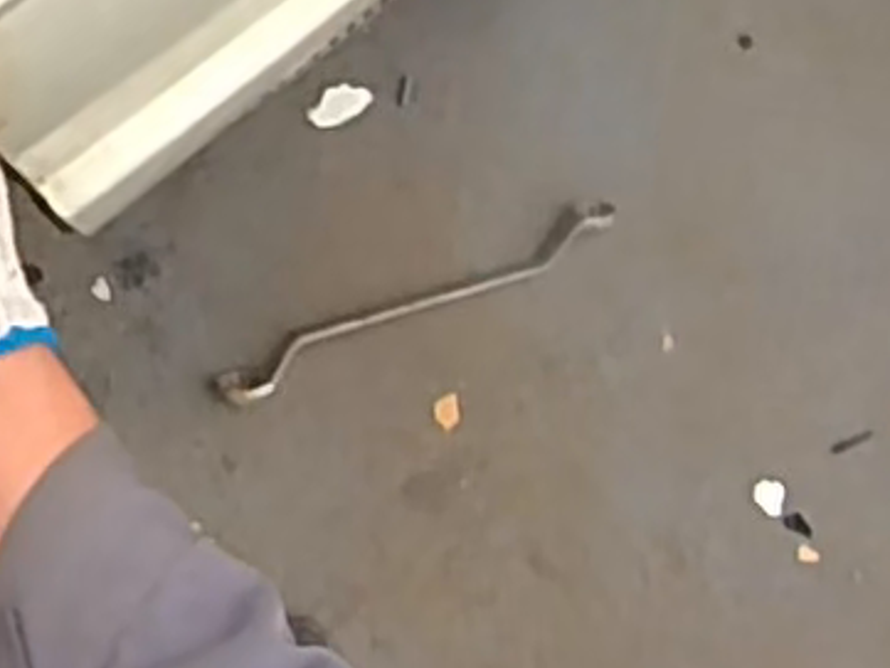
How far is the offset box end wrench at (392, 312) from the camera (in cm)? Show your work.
Edges: (216, 393), (615, 213)
Real span across the view ≈ 40.2 cm
Span in pixels = √((615 - 216)² + (393 - 213)²) = 438 px
Focal length ≈ 1470 px
Depth = focal length × real span / span in pixels = 1470 × 40.2 / 438 = 134.9 cm
